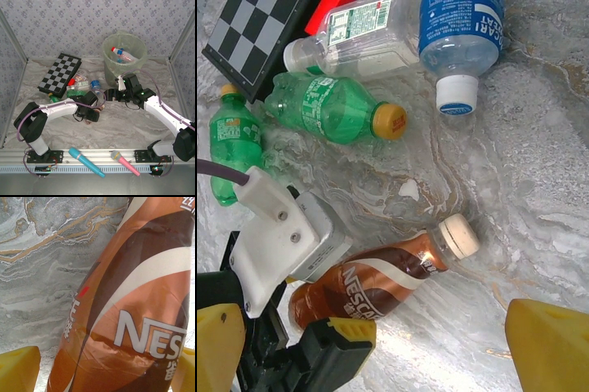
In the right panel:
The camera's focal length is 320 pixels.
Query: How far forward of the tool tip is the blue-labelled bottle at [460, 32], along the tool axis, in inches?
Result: Around 7.1 inches to go.
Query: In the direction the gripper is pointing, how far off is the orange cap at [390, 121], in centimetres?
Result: Around 19.6 centimetres to go.
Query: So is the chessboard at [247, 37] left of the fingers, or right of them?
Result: Going by the photo, left.
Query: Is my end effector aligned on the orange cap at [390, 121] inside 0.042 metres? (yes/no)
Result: yes
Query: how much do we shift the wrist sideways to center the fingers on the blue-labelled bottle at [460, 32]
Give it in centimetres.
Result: Close to 6.2 centimetres right.
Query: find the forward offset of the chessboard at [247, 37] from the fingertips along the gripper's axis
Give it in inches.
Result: Approx. 15.4 inches.
